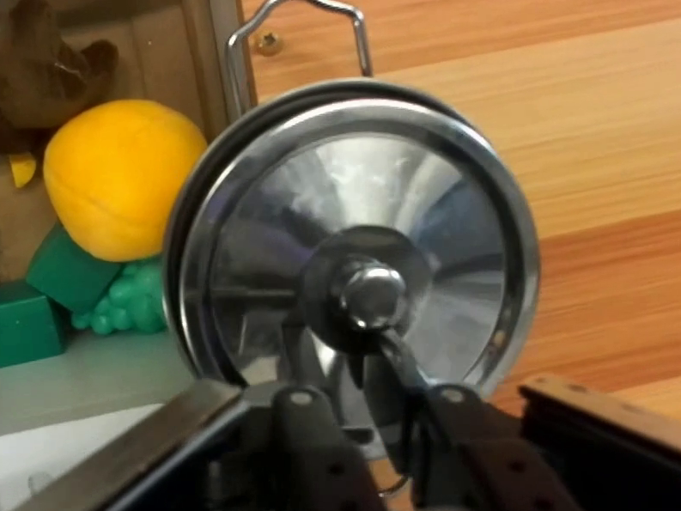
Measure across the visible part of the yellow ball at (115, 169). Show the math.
Real size ≈ 6.3 cm
Edge pixels: (82, 247), (147, 99)
Size in the image = sqrt((147 - 82)^2 + (247 - 99)^2) = 162 px
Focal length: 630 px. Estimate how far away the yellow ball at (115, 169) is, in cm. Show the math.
Depth = focal length * real size / size in the image = 630 * 6.3 / 162 = 24.5 cm
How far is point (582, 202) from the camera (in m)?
0.216
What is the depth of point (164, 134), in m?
0.240
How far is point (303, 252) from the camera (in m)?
0.159
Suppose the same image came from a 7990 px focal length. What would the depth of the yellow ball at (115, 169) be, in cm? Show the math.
Depth = focal length * real size / size in the image = 7990 * 6.3 / 162 = 310.7 cm
